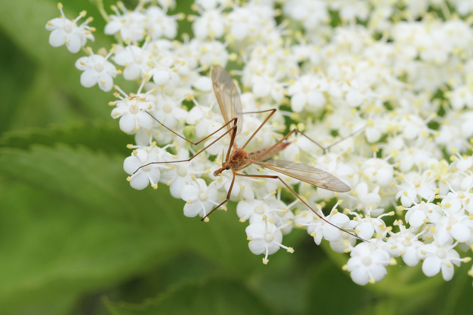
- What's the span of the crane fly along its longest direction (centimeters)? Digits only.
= 4.4
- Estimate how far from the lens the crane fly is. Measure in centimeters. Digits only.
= 11.8
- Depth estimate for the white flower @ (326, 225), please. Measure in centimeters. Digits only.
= 10.4
